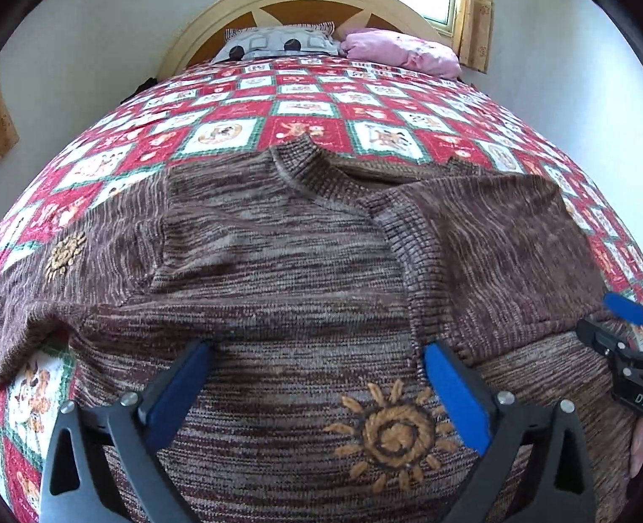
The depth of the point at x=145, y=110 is 41.6 cm.
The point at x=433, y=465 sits 7.4 cm from the camera.
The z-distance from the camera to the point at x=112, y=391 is 8.2 cm.
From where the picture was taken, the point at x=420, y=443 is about 8.1 cm away.
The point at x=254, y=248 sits 13.6 cm from the camera.
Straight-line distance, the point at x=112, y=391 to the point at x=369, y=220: 17.6 cm.
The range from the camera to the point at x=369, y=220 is 16.0 cm.
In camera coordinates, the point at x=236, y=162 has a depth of 18.0 cm.
